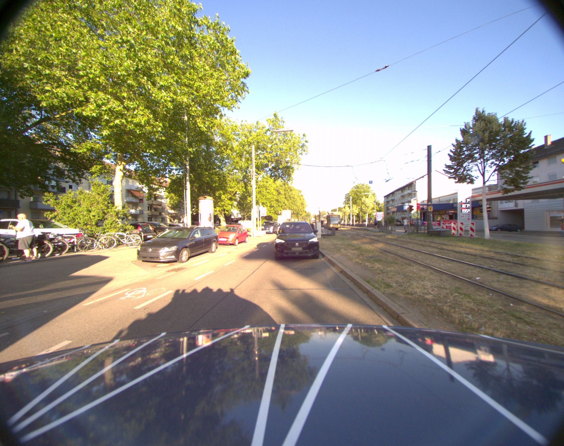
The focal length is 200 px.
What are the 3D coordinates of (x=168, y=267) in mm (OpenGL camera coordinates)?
(-4611, -1710, -8005)

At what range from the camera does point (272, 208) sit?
57.2 meters

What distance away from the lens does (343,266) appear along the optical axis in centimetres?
700

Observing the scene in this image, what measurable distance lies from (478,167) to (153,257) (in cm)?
1855

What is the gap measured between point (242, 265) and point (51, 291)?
5236 mm

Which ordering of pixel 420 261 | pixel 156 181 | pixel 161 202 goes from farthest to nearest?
pixel 161 202 → pixel 156 181 → pixel 420 261

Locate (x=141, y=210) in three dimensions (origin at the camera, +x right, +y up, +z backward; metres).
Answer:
(-33.90, 3.42, -47.60)

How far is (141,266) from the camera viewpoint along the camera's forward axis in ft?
26.1

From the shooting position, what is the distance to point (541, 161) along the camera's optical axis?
31.8 metres

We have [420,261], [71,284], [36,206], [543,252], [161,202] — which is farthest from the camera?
[161,202]

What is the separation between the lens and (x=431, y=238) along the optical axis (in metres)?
16.0

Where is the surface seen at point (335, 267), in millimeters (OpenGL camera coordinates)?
(1804, -1427, -6780)

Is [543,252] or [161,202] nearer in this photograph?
[543,252]

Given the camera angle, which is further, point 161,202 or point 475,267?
point 161,202

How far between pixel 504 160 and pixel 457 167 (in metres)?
2.11

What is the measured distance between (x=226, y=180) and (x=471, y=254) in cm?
2543

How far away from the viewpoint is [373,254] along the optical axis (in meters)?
9.10

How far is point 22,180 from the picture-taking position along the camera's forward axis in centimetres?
2125

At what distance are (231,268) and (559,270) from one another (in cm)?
1066

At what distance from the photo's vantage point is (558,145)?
31332mm

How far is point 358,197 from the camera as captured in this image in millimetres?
75016

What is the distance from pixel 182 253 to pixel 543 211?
2186 inches

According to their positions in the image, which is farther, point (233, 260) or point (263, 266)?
point (233, 260)
